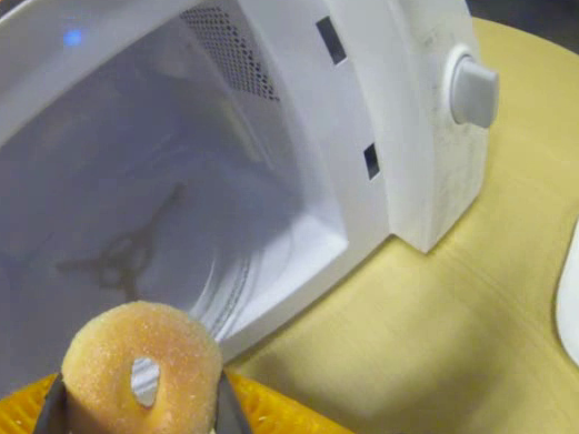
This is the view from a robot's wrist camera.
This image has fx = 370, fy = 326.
the point at (278, 113) distance to camera ... 173 mm
depth to the point at (116, 42) ... 84 mm
lens-to-table at (423, 344) distance ... 220 mm
the point at (90, 3) depth from viewpoint ... 72 mm
depth reading for the point at (417, 269) ... 258 mm
distance the table at (423, 344) to the point at (276, 417) ... 156 mm
the point at (280, 204) vs the point at (48, 243) farther ... The point at (48, 243)
